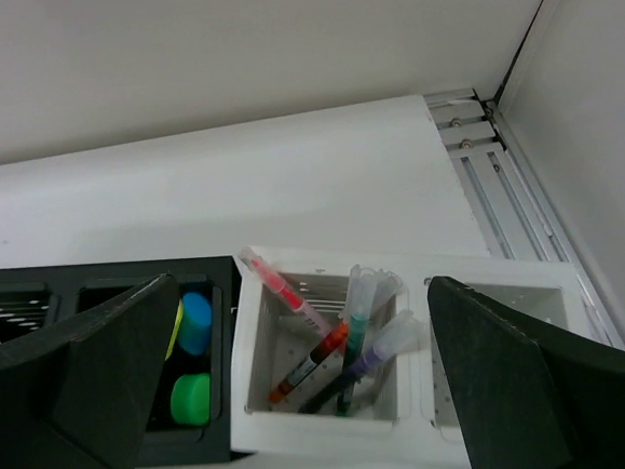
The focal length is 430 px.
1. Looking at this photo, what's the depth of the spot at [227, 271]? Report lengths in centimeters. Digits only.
23.8
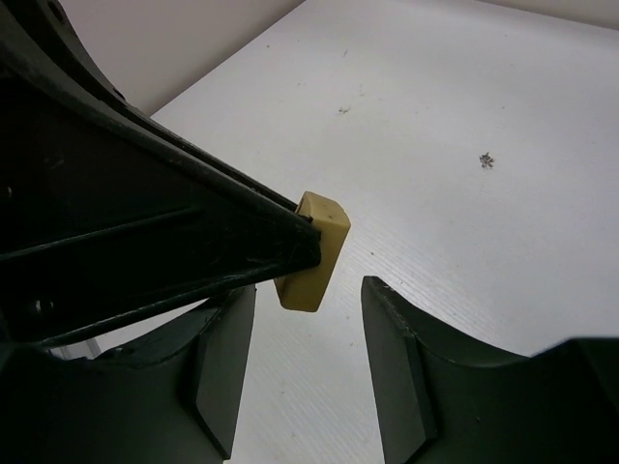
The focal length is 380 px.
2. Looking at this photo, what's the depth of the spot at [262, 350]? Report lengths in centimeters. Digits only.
35.6
